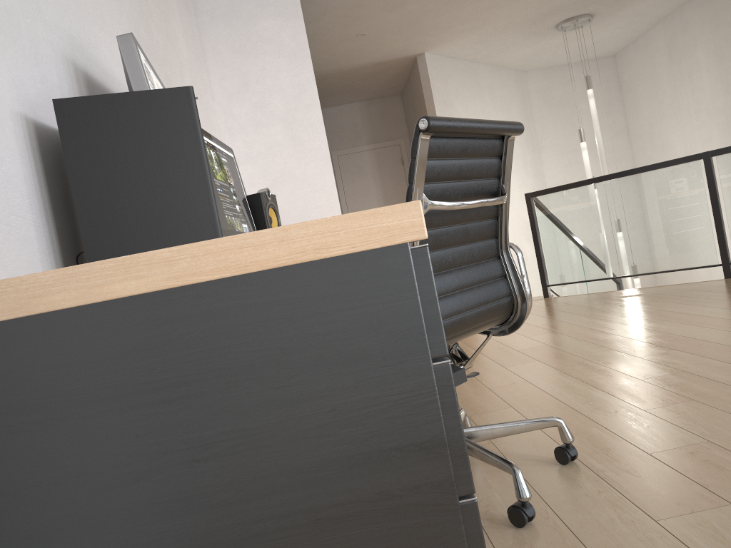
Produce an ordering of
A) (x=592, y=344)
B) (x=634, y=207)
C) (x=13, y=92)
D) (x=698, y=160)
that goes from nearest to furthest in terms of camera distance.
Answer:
(x=13, y=92)
(x=592, y=344)
(x=698, y=160)
(x=634, y=207)

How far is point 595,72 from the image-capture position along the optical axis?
27.5ft

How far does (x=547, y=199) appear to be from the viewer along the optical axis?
5.83 m

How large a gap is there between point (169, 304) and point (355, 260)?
198mm

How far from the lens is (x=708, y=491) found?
1.50 m

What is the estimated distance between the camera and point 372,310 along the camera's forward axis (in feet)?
2.18

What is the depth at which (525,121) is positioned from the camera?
815 cm

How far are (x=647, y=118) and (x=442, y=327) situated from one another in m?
8.24

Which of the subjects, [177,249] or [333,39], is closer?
[177,249]

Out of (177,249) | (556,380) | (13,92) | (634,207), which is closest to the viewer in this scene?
(177,249)

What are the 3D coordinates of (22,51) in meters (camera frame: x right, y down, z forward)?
(-0.64, -0.42, 1.18)

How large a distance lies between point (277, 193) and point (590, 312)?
7.97 ft

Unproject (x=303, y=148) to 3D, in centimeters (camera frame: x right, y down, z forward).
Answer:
(-36, -73, 365)

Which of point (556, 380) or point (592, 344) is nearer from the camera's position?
point (556, 380)

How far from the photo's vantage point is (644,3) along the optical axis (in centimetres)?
644

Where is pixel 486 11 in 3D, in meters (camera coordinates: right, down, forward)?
(1.11, -2.40, 5.78)

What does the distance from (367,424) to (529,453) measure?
147 centimetres

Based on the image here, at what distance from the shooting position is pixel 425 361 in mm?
669

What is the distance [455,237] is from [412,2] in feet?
13.7

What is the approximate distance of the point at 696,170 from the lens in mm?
4979

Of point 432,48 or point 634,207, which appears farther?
point 432,48

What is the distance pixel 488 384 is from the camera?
2996mm

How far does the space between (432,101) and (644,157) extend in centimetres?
324
